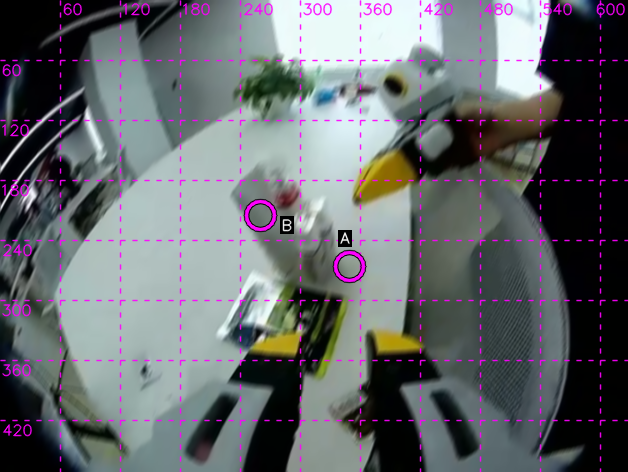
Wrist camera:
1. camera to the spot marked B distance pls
0.216 m
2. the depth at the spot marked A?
0.328 m
